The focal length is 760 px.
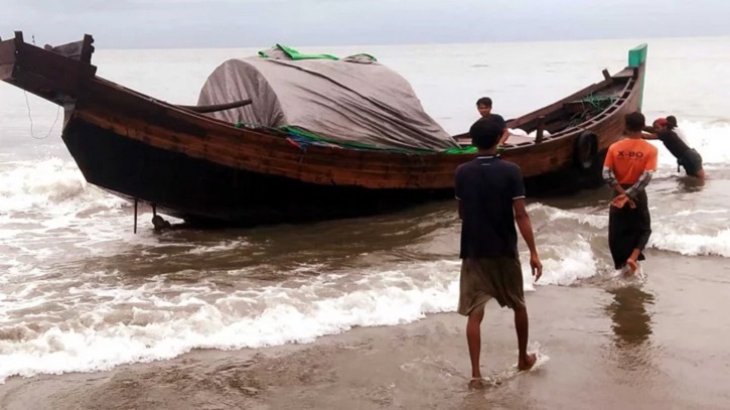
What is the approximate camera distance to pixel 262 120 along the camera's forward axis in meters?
8.77

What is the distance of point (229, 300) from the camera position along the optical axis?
636 cm

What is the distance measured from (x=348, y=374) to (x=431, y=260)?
3154mm

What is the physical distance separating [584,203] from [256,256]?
5.39 m

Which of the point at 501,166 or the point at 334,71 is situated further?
the point at 334,71

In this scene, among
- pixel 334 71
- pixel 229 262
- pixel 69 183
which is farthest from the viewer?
pixel 69 183

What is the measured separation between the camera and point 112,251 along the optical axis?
27.8ft

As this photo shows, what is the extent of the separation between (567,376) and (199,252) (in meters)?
4.70

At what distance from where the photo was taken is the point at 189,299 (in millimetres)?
6496

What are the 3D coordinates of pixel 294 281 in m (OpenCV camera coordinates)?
(-0.65, 0.71, 7.07)

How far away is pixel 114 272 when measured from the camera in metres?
7.49

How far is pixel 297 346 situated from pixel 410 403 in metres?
1.27

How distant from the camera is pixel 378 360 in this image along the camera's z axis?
5.07 meters

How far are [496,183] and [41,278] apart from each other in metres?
4.98

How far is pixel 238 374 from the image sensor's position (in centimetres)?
484

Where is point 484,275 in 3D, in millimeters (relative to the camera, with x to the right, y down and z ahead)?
(703, 414, 4465)

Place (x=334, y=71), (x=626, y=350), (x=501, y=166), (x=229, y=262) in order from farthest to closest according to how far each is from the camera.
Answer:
(x=334, y=71) > (x=229, y=262) > (x=626, y=350) > (x=501, y=166)

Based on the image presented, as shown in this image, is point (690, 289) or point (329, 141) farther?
point (329, 141)

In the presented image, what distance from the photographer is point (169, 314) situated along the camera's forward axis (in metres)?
6.05

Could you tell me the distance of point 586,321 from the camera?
5.75 meters

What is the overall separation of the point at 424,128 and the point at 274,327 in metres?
4.42

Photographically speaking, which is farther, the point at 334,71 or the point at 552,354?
the point at 334,71

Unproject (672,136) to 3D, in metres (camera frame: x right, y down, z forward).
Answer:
(5.12, -1.14, 12.67)
